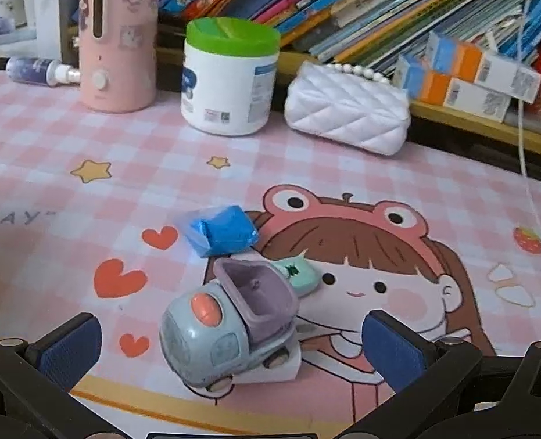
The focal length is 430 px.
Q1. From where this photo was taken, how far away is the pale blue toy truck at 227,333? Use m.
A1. It's roughly 0.170 m from the lens.

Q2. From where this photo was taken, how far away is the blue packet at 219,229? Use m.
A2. It's roughly 0.278 m from the lens.

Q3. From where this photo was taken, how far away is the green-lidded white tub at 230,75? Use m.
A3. It's roughly 0.372 m from the lens.

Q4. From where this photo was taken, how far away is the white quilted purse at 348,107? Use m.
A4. It's roughly 0.398 m from the lens.

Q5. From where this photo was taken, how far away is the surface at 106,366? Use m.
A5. It's roughly 0.209 m from the lens.

